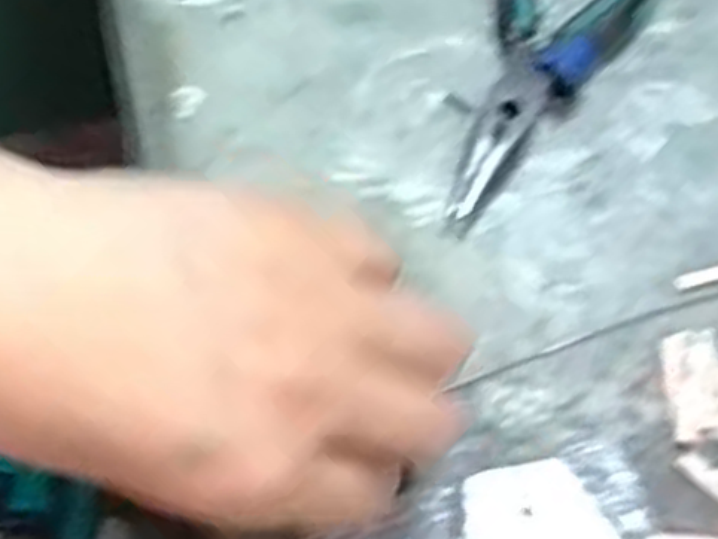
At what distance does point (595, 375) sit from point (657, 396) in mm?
19

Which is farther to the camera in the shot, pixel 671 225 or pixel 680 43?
pixel 680 43

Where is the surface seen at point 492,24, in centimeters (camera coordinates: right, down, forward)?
(4.8, -8.9, 38.1)

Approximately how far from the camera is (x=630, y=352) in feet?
1.055

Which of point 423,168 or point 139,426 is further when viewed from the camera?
point 423,168

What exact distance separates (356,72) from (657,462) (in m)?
0.166

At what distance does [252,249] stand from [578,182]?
162 millimetres

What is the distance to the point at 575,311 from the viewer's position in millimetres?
328

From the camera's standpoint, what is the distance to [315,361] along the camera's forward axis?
0.220 metres

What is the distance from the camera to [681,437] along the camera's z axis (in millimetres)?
306

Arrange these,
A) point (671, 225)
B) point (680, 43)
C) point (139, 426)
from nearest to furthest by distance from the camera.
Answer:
point (139, 426) < point (671, 225) < point (680, 43)

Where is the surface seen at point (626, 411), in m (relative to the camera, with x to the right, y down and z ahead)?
(0.079, 0.042, 0.313)

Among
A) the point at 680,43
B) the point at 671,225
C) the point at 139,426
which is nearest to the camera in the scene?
the point at 139,426

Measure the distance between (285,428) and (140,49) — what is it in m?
0.197

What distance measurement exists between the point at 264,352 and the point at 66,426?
0.143 feet

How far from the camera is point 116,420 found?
21.4 centimetres

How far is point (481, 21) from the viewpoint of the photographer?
38.2cm

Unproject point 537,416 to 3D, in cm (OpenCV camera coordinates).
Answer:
(5.2, 4.3, 31.2)

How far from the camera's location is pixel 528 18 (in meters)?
0.362

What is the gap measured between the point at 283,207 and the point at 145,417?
5.8 cm

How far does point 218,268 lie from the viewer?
0.220 m

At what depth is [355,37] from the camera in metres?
0.380
